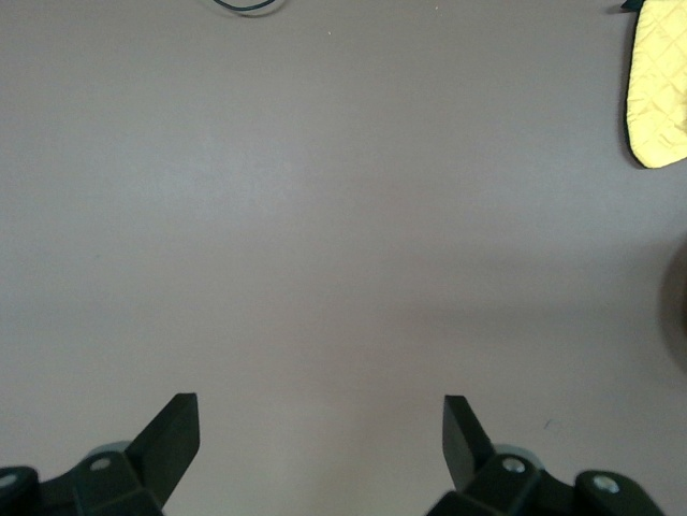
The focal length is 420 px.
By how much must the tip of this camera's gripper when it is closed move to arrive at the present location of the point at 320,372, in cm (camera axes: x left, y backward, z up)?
(3.1, -48.9, -11.0)

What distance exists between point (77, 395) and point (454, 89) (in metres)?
0.755

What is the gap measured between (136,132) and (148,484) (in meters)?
0.616

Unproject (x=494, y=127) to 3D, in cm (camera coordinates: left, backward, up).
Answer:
(-21.5, -60.4, 19.7)

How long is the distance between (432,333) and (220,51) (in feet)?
1.716

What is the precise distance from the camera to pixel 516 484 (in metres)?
0.099

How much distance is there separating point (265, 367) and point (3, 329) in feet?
1.387

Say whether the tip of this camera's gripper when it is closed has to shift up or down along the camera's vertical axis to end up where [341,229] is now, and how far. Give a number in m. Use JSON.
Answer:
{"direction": "up", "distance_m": 0.112}

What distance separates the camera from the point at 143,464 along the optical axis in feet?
0.378

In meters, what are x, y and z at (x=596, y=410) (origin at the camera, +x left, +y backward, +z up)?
(-0.395, -0.652, -0.233)

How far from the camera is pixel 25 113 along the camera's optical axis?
616 millimetres

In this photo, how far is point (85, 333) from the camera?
2.150 ft

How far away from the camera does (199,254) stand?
2.084 ft

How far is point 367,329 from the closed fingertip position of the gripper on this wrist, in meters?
0.483

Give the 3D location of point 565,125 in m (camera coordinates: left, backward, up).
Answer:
(-0.318, -0.601, 0.200)

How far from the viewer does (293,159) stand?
2.016 ft

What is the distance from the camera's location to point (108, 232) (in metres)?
0.634

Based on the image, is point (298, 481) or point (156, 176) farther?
point (298, 481)

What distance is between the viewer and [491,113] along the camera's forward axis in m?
0.601

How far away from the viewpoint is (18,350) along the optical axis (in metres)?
0.661

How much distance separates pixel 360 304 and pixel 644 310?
436mm

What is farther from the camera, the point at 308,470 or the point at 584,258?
the point at 308,470

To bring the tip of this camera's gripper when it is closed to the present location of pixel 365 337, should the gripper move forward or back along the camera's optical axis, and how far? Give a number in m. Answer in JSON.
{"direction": "forward", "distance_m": 0.481}

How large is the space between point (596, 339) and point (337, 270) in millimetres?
414

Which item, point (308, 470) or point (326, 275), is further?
point (308, 470)
